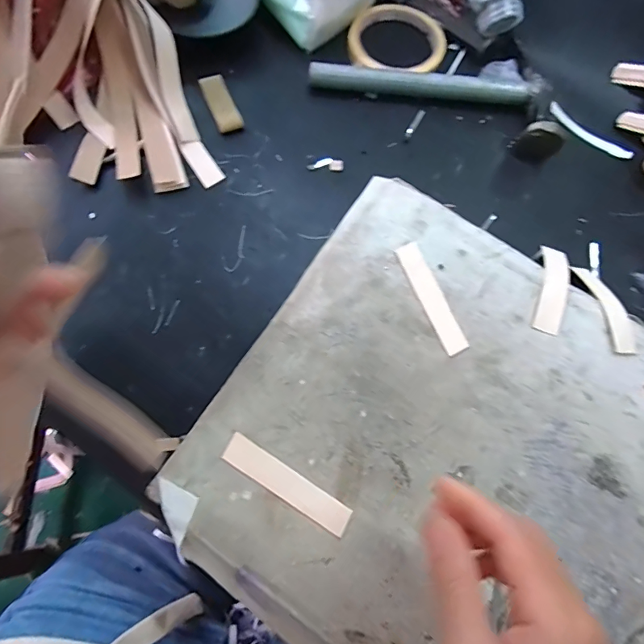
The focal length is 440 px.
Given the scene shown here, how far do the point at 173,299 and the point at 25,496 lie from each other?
0.77 metres

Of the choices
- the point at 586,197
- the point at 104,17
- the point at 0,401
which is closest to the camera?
the point at 104,17

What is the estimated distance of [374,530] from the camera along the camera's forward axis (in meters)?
0.28

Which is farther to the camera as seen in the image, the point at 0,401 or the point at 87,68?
the point at 0,401

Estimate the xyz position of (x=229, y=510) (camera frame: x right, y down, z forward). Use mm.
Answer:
(-58, 118, 276)

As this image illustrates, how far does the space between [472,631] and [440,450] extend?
0.12 metres

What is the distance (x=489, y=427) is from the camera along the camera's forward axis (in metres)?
0.30

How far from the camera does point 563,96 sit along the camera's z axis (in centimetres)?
43.1

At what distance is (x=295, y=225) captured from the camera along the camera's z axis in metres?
0.38

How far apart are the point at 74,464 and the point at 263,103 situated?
2.913 feet

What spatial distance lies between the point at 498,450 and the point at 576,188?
265mm

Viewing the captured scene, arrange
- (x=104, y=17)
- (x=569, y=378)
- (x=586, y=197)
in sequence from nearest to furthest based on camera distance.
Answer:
(x=569, y=378)
(x=104, y=17)
(x=586, y=197)

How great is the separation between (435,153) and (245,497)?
333 mm

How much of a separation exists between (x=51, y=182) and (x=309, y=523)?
0.33 m

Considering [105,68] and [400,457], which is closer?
[400,457]

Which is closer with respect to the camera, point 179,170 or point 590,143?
point 179,170

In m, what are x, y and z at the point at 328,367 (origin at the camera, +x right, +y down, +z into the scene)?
(0.005, 0.032, 0.308)

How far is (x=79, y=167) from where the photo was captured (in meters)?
0.36

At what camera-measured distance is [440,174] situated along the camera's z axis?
1.315ft

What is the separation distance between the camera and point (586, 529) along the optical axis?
11.26 inches

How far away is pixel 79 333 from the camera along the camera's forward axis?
328mm

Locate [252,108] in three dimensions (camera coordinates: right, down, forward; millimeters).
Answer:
(-64, -196, 407)

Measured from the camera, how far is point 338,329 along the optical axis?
1.044ft
